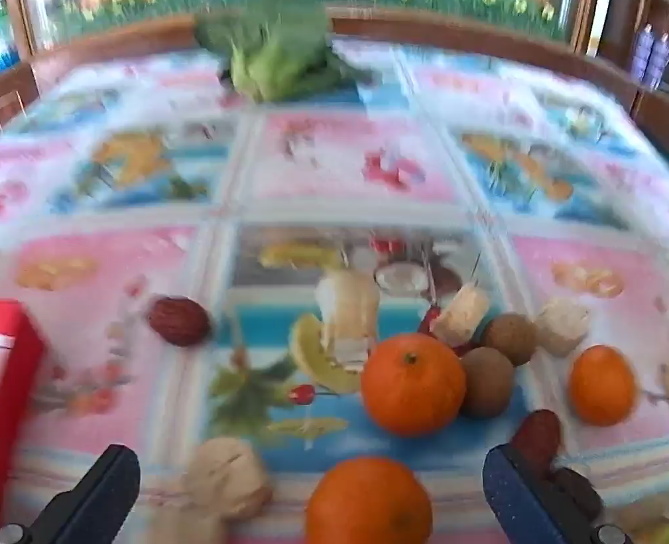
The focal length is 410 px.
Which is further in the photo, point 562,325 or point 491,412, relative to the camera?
point 562,325

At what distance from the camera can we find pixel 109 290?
169mm

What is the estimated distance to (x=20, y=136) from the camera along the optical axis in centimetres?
30.7

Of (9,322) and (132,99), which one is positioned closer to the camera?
(9,322)

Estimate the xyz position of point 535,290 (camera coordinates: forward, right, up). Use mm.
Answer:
(184, 99, -6)

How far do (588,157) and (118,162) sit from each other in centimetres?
40.1

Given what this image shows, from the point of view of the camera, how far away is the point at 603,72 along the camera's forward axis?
1.02 metres

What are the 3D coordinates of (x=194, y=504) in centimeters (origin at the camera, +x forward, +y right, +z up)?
(9.5, -3.9, -6.4)

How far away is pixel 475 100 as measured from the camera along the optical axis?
379 mm

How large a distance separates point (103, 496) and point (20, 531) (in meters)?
0.02

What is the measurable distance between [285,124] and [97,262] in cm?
17.9

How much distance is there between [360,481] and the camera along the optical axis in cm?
9.0

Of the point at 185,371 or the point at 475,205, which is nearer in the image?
the point at 185,371

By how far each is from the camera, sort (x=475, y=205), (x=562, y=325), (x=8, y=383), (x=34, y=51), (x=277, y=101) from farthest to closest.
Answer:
(x=34, y=51) > (x=277, y=101) > (x=475, y=205) > (x=562, y=325) > (x=8, y=383)

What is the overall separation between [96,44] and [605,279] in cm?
132.6

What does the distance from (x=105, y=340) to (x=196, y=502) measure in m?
0.09

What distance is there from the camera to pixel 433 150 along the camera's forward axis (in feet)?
0.92

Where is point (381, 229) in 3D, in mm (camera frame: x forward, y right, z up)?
(207, 24, 22)

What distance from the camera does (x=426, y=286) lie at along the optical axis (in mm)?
180

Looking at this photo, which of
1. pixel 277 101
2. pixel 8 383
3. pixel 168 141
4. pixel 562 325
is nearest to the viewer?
pixel 8 383

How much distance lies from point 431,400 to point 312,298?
75 mm

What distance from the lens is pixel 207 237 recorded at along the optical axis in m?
0.20

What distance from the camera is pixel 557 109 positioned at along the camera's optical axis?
1.328 feet
